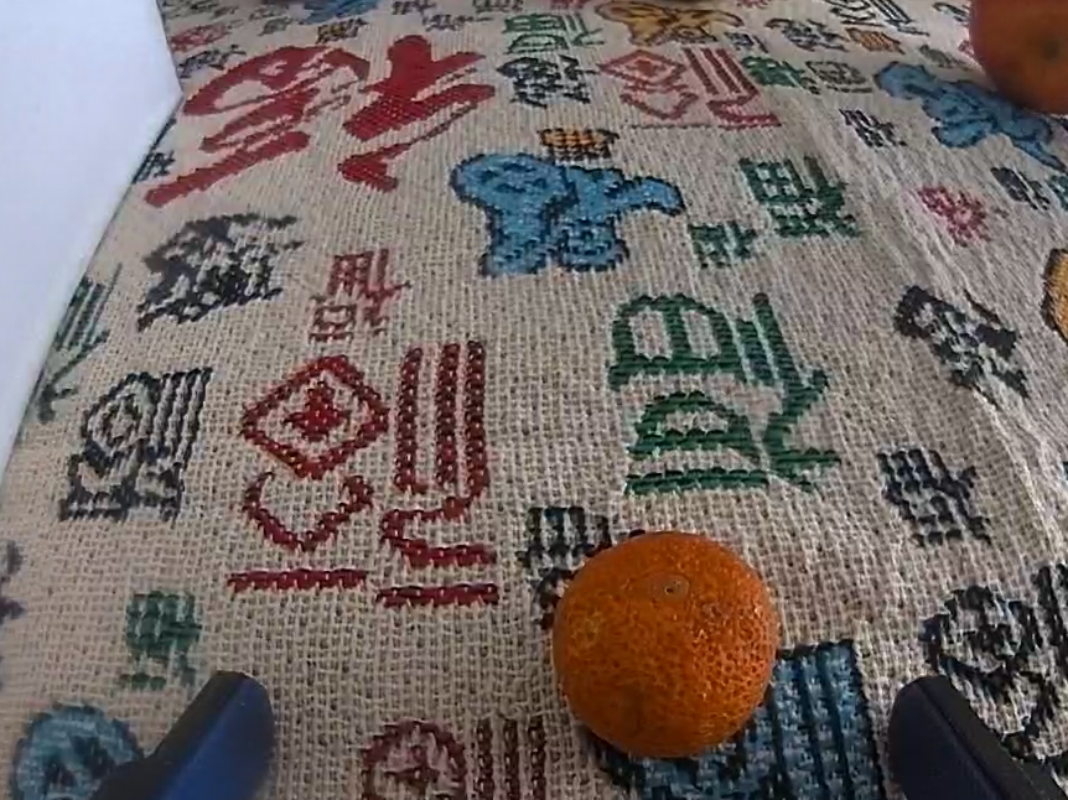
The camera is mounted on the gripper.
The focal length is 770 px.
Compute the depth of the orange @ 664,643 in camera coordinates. roughly 0.098 m
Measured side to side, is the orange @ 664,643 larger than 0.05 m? no
